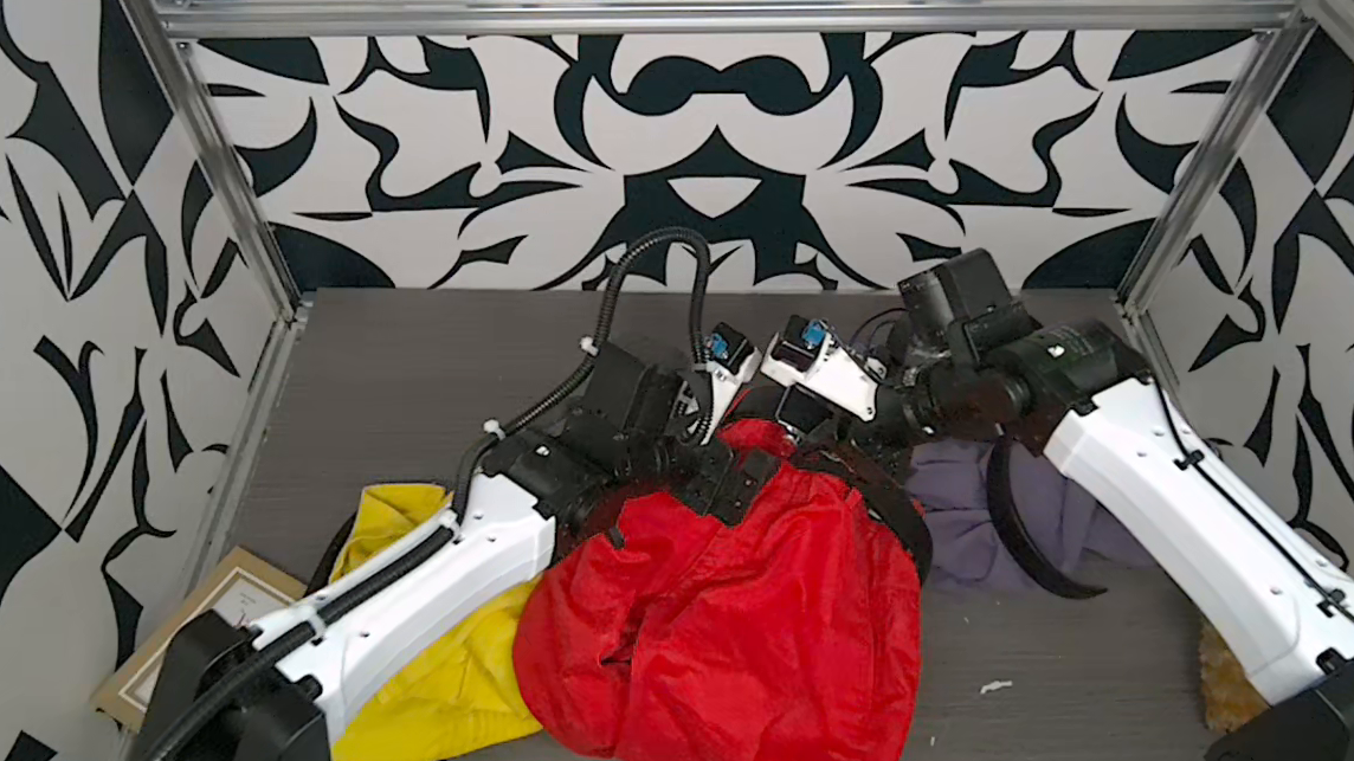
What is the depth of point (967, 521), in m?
0.960
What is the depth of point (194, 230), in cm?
105.8
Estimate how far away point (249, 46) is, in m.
0.988
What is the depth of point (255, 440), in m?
1.128
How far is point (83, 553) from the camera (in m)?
0.876
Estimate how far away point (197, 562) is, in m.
1.030
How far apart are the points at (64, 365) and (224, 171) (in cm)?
35.2
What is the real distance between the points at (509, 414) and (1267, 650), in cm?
46.7
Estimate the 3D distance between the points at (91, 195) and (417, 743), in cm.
60.8
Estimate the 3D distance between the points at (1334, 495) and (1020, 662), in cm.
35.5
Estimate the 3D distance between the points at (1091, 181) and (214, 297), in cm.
110.4
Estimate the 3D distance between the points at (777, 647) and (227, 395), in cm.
81.2
